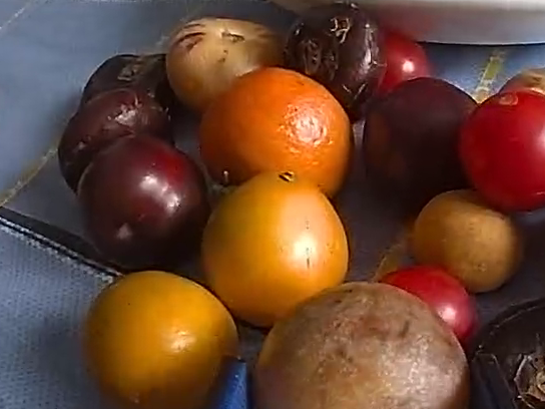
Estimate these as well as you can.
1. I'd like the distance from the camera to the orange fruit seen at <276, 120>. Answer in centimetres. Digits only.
16.8
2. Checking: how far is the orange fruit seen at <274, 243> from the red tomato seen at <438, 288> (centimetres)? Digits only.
4.0
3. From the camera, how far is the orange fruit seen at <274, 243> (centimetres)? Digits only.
14.6
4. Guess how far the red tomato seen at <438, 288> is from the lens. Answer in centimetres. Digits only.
14.1
